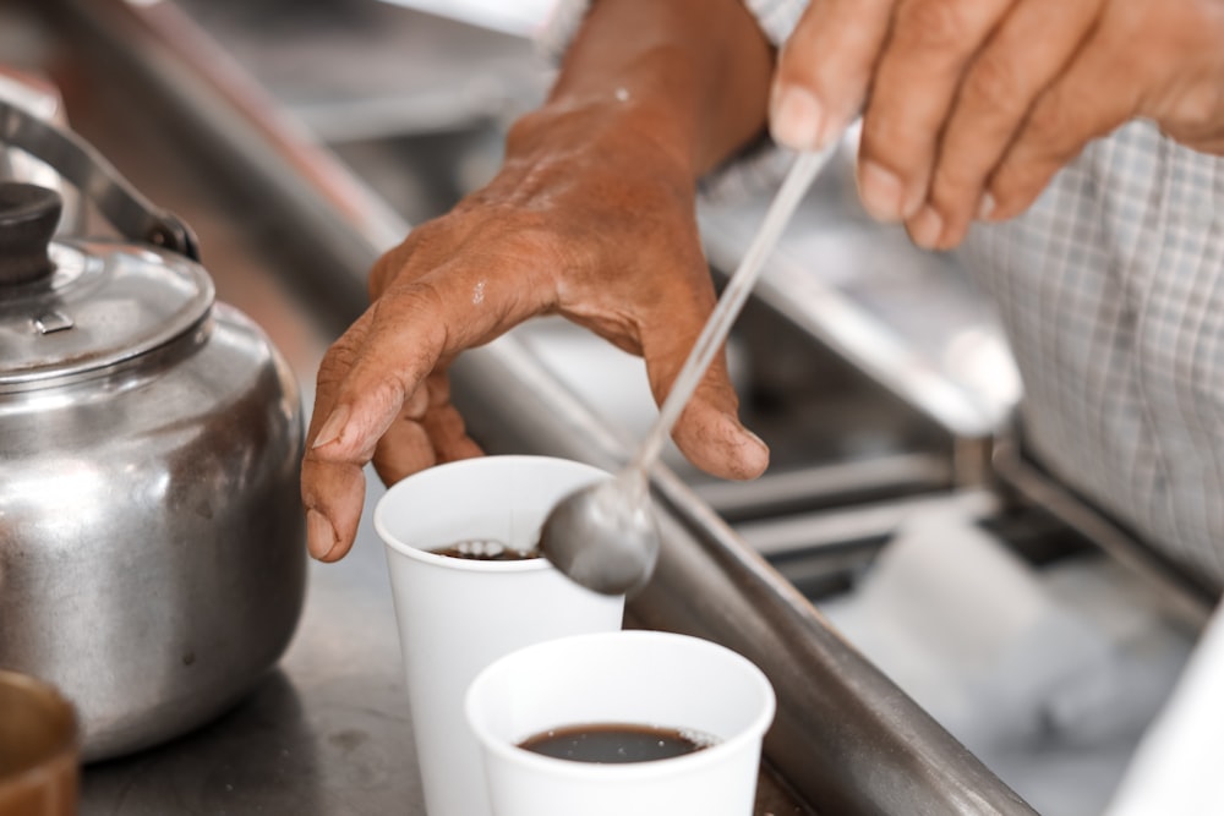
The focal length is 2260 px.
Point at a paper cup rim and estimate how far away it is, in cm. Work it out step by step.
Pixel: (626, 768)
Opposite edges: (469, 724), (775, 712)
Size in the image = sqrt((775 - 469)^2 + (724 - 712)^2) = 306 px
Physical size: about 6.8 cm
Distance from the camera = focal length * physical size / size in the image = 2260 * 6.8 / 306 = 50.2 cm
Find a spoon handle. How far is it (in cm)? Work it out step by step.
Pixel: (732, 301)
Opposite edges: (637, 470), (835, 140)
Size in the image = sqrt((835 - 637)^2 + (470 - 140)^2) = 385 px
Physical size: about 10.0 cm
Distance from the camera = focal length * physical size / size in the image = 2260 * 10.0 / 385 = 58.7 cm
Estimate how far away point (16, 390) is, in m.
0.614
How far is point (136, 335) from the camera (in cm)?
63.0
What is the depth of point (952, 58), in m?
0.584
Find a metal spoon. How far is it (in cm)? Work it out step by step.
Pixel: (621, 503)
Opposite edges: (577, 580), (834, 140)
Size in the image = sqrt((834 - 577)^2 + (580 - 140)^2) = 510 px
Physical size: about 12.9 cm
Distance from the camera = focal length * physical size / size in the image = 2260 * 12.9 / 510 = 57.2 cm
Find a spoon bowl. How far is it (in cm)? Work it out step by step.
Pixel: (605, 535)
Opposite edges: (570, 578), (645, 476)
Size in the image = sqrt((645 - 570)^2 + (578 - 476)^2) = 127 px
Physical size: about 3.2 cm
Distance from the camera = focal length * physical size / size in the image = 2260 * 3.2 / 127 = 56.9 cm
